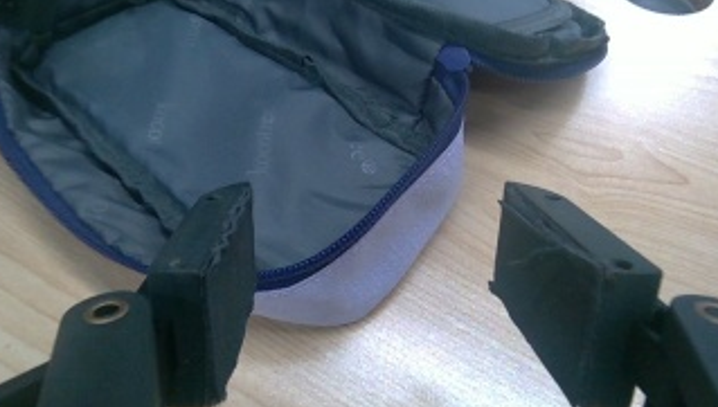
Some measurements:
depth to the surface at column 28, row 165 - 18 centimeters
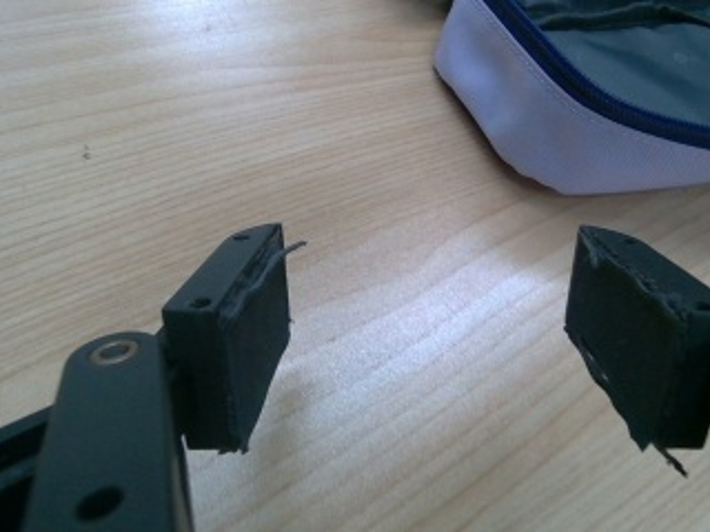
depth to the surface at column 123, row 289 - 14 centimeters
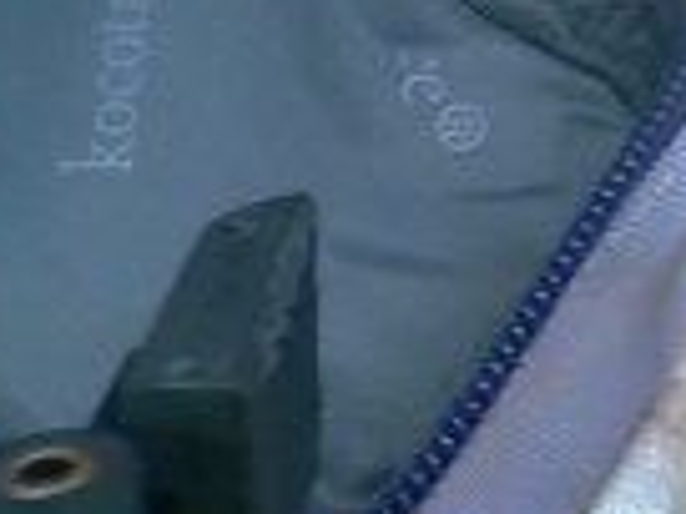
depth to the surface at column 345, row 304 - 13 centimeters
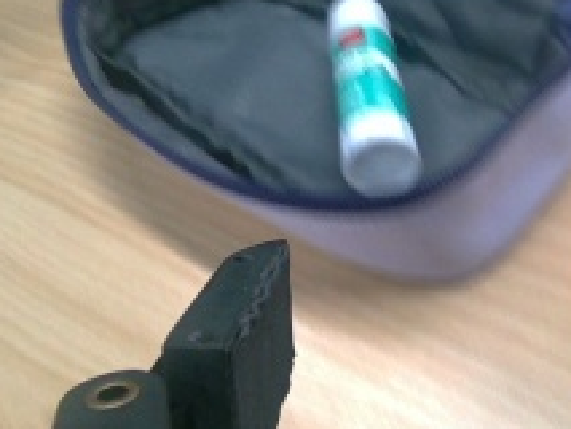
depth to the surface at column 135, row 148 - 26 centimeters
